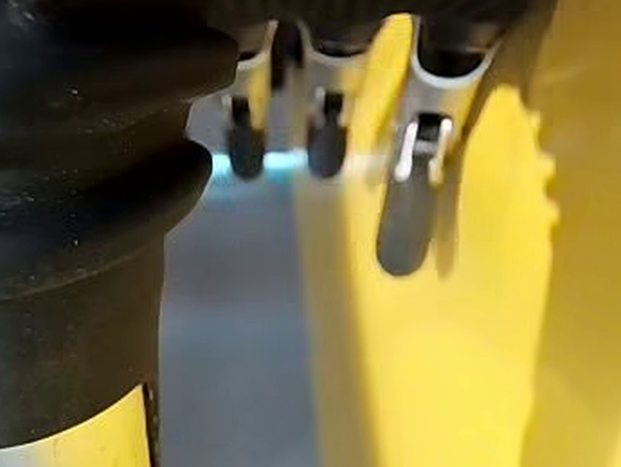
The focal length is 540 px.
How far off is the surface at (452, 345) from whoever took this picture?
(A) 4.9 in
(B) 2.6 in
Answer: A
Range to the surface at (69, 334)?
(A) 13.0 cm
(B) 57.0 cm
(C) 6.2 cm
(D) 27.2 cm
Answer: C
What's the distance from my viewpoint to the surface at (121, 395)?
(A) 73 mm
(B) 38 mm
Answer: A
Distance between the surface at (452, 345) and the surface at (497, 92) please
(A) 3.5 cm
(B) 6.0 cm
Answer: B
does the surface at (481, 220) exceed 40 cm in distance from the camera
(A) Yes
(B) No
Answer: B
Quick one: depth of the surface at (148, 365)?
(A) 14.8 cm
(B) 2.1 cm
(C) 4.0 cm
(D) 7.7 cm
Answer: D
